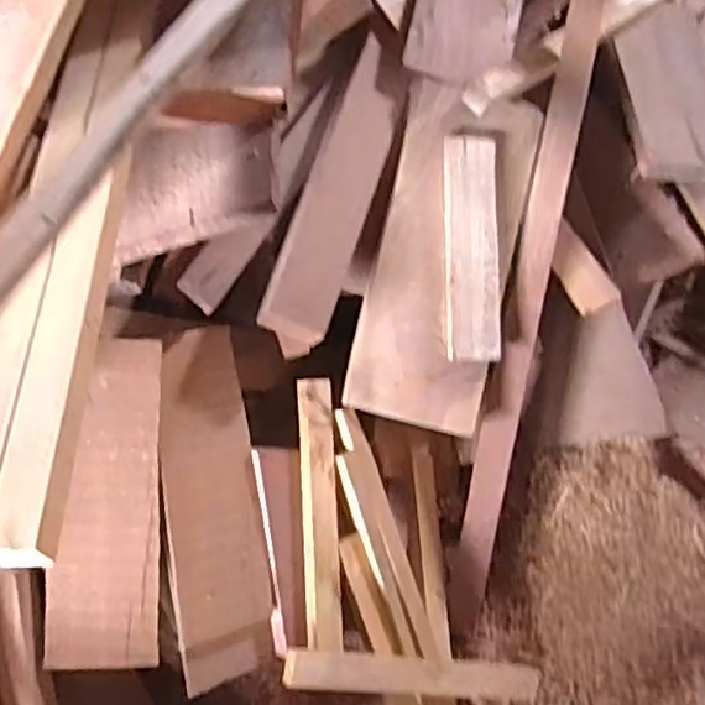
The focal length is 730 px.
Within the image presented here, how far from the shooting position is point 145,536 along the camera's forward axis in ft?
3.275

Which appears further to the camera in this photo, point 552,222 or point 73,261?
point 552,222

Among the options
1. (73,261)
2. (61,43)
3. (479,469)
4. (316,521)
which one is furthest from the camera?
(479,469)

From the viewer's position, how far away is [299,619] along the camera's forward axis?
1.091 metres

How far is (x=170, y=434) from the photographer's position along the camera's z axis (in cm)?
100.5

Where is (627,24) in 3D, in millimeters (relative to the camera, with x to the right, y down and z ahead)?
(497, -601, 1374)

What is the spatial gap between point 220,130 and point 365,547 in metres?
0.650

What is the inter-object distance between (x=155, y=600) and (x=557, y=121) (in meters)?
0.960

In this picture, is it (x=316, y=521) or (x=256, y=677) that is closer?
(x=316, y=521)

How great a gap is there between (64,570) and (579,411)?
2.838 feet

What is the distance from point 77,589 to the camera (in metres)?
0.987

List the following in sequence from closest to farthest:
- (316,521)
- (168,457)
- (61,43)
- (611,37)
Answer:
(61,43), (168,457), (316,521), (611,37)

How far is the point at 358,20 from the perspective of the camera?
120.1 cm

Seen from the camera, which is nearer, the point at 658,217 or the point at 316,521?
the point at 316,521

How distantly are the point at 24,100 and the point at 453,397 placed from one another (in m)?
0.734

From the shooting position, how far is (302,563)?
1.096 meters

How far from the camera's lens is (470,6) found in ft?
4.028

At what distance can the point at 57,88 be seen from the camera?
2.821 ft

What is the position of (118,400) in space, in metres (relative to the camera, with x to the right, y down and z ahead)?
(-0.323, 0.065, 0.976)

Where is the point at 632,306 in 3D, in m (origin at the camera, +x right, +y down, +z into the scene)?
(0.505, -0.086, 1.388)

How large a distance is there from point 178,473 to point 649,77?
1068mm

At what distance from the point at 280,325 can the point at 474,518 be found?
0.494 m

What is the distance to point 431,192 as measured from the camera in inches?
45.62
